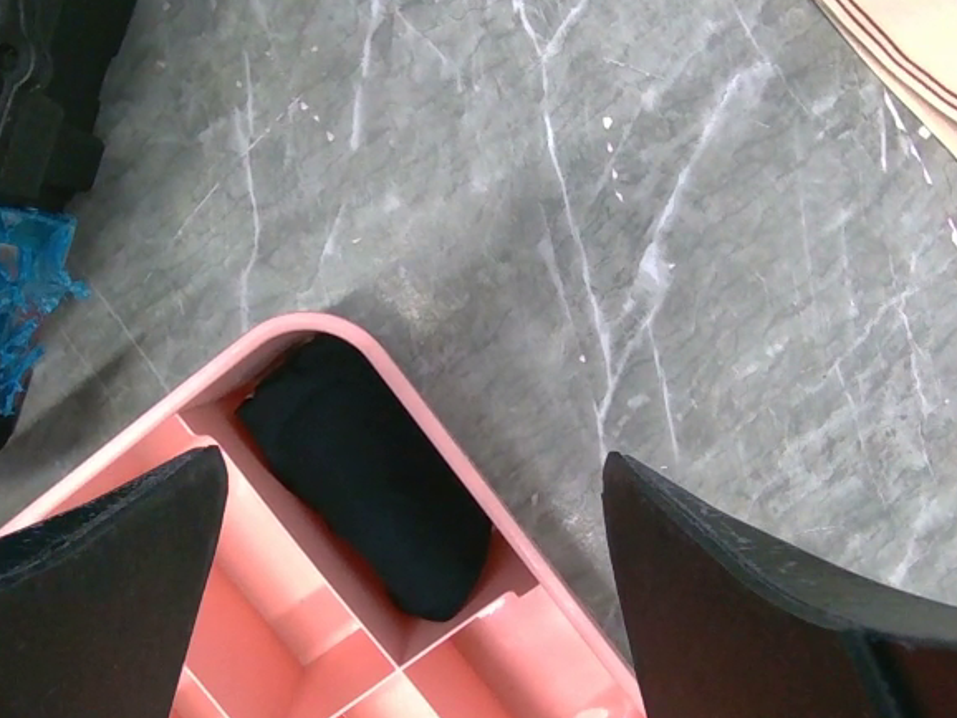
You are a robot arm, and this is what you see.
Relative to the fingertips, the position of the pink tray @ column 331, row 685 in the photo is lower.
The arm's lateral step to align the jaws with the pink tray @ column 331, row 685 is 35 mm to the left.
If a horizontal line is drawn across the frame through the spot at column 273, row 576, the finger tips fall above it.
